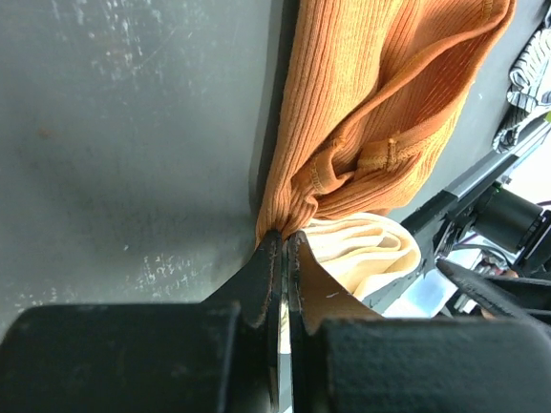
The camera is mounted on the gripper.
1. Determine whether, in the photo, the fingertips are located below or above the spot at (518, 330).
In the photo, the fingertips are above the spot at (518, 330).
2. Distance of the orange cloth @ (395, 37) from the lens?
That's 12.5 centimeters.
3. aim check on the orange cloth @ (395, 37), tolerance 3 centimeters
No.
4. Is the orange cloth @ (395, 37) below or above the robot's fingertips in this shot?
In the shot, the orange cloth @ (395, 37) is above the robot's fingertips.
